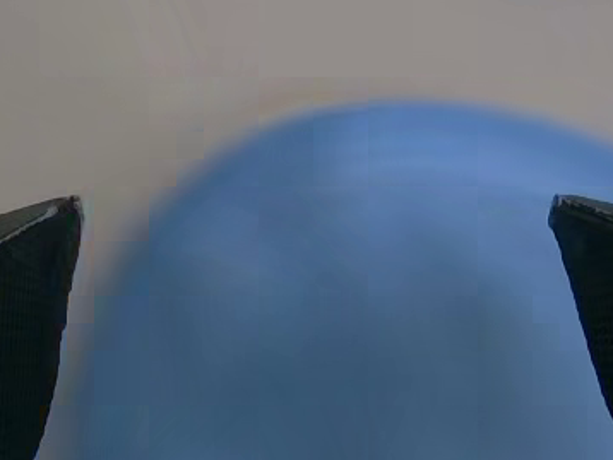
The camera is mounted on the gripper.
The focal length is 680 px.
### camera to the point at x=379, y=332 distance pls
16.6 cm

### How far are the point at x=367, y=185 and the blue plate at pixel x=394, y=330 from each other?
4.8 cm

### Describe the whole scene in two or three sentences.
A large, blurry blue object with a rounded edge fills much of the view. It is set against a plain beige-grey surface, and a dark gripper finger shows at each side of the photo.

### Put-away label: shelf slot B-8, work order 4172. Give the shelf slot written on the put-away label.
The shelf slot is B-8.

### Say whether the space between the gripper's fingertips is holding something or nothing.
Holding nothing

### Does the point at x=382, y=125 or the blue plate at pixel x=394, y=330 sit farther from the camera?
The point at x=382, y=125

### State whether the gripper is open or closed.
The gripper is open.

